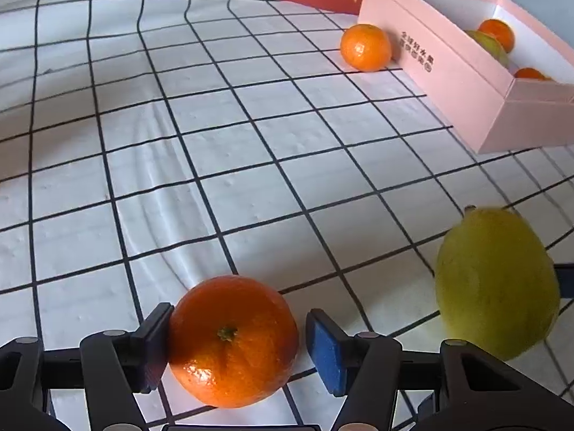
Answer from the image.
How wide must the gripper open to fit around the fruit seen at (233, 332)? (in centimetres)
Approximately 4.3 cm
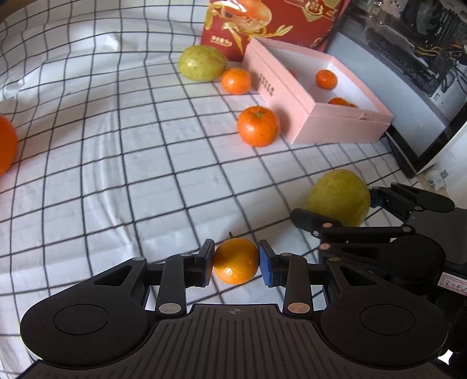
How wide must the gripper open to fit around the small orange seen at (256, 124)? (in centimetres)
Approximately 4.5 cm
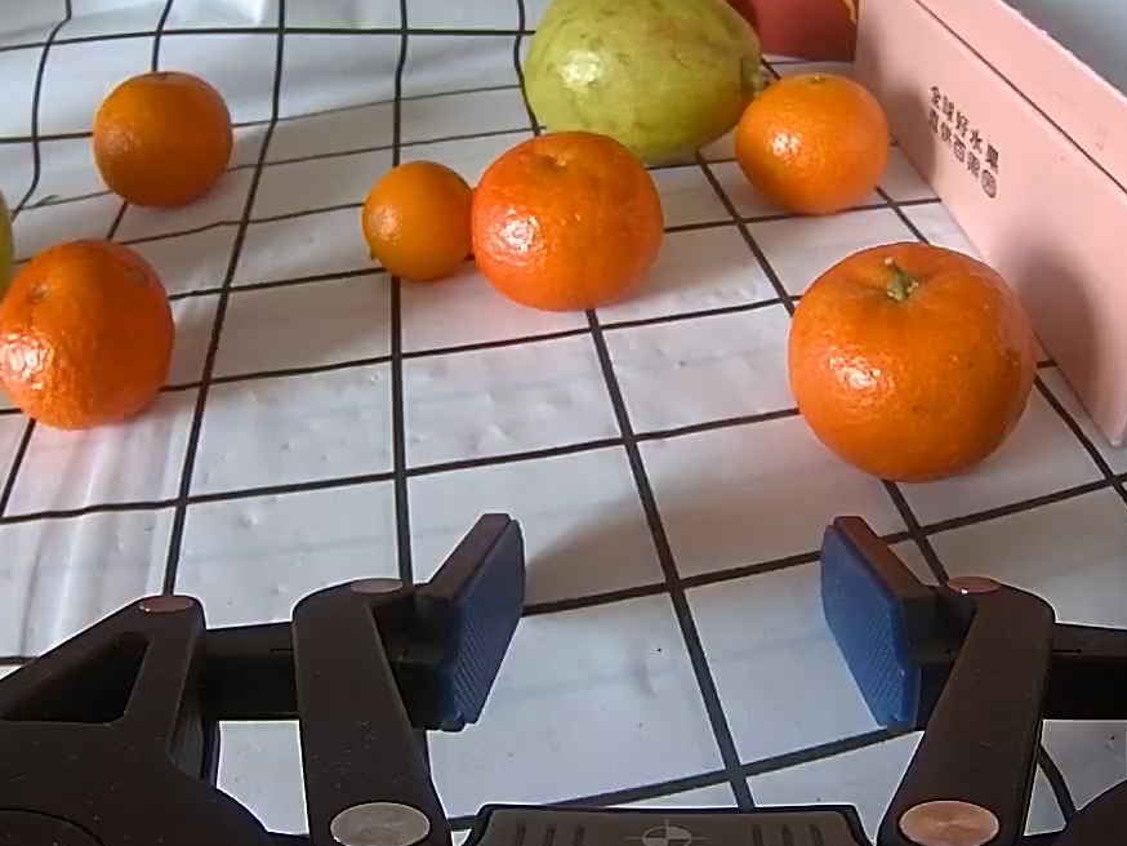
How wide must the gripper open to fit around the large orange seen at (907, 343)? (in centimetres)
Approximately 4.7 cm
